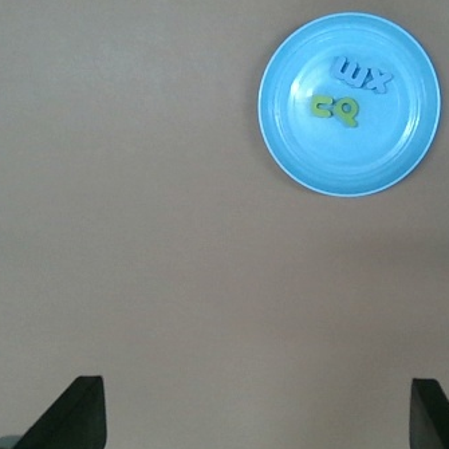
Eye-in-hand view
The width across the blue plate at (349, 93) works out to 0.20 m.
